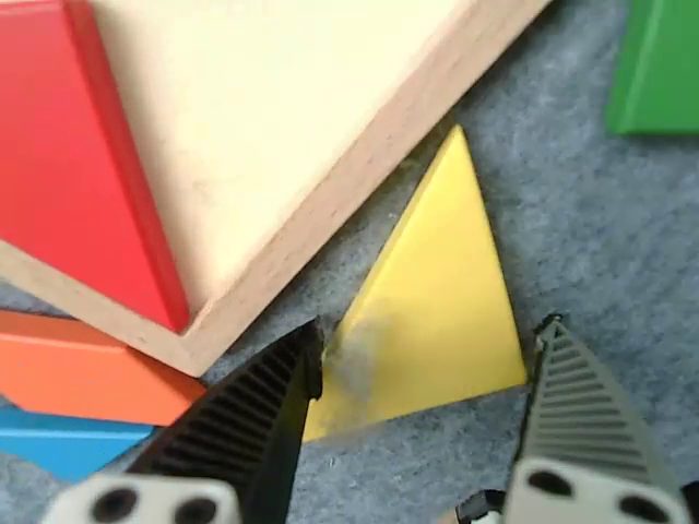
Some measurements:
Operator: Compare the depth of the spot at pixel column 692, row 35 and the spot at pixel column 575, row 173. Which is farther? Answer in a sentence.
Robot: The spot at pixel column 575, row 173 is the more distant one.
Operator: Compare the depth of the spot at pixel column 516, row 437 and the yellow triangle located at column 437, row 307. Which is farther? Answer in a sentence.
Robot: The spot at pixel column 516, row 437 is the more distant one.
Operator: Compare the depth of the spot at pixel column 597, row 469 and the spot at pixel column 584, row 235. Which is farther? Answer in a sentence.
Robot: The spot at pixel column 584, row 235 is the more distant one.
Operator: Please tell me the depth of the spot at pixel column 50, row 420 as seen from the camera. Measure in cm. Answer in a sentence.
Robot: Its depth is about 12.9 centimetres.
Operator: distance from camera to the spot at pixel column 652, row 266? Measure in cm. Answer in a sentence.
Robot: I'd say 11.5 centimetres.
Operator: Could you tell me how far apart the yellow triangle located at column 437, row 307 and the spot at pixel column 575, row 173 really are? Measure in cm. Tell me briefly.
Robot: Best guess: 4.0 centimetres.
